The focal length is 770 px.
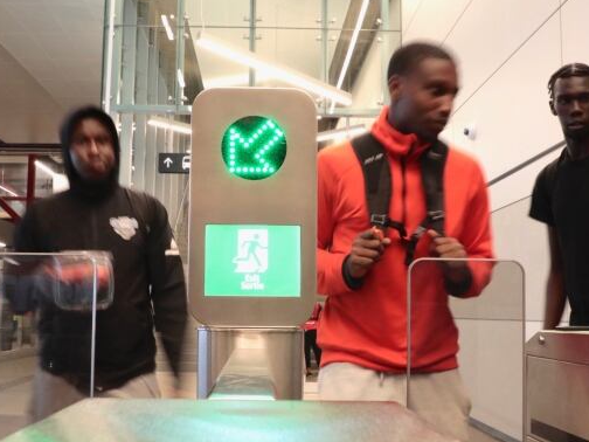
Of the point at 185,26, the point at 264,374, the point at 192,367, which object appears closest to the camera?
the point at 264,374

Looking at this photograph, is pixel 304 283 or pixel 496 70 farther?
pixel 496 70

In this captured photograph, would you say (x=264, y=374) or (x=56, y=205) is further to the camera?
(x=56, y=205)

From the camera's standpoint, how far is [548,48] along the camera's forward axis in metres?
4.81

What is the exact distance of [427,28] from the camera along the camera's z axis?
843 cm

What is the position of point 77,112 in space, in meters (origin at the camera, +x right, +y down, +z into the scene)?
(-0.68, -0.34, 2.38)

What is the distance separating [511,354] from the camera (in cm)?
202

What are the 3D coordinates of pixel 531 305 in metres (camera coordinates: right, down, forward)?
(1.44, 0.52, 4.75)

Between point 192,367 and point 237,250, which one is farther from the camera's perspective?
point 192,367

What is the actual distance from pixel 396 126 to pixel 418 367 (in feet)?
1.75

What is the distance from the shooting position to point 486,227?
1807mm

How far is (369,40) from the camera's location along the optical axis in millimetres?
10471

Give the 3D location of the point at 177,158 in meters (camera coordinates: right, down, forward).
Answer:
(-1.28, -0.68, 8.35)

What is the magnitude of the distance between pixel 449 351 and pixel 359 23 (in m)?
9.36

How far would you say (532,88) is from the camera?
16.8 ft

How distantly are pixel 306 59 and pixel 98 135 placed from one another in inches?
341

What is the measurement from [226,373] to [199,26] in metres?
9.44

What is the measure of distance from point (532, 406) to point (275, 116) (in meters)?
1.22

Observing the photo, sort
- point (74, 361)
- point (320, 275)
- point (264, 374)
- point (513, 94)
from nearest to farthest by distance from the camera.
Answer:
point (264, 374) → point (320, 275) → point (74, 361) → point (513, 94)

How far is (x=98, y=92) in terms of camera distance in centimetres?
1386

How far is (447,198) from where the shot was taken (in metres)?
1.71

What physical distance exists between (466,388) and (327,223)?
487 mm

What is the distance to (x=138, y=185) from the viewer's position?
1051cm
